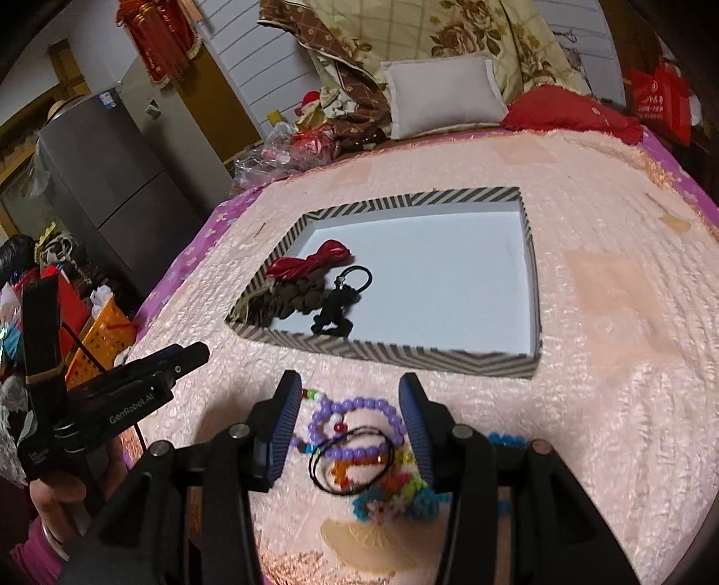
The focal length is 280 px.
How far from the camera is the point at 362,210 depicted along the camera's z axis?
0.383 m

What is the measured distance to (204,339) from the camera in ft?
1.249

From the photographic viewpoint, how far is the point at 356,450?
177 millimetres

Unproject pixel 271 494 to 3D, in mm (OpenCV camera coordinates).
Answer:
(-63, 156, 185)

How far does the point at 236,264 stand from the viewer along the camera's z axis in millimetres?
511

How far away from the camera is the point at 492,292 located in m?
0.228

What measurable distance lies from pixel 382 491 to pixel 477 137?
662mm

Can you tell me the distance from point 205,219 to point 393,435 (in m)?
1.949

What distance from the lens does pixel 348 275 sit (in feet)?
1.080

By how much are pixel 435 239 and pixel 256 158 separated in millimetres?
928

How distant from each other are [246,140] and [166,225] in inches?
24.83

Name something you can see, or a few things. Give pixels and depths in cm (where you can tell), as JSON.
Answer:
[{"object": "red bow", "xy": [310, 266], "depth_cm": 32.7}, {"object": "purple bead bracelet", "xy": [359, 410]}, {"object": "brown scrunchie", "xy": [292, 299], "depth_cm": 30.8}]

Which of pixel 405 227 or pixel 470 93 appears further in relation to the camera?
pixel 470 93

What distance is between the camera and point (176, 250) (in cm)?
130.3

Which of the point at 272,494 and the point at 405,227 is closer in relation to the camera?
the point at 272,494

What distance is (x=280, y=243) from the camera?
1.295 feet

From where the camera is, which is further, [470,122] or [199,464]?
[470,122]

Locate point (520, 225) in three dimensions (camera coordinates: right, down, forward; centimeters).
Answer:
(20.1, -9.6, 26.4)
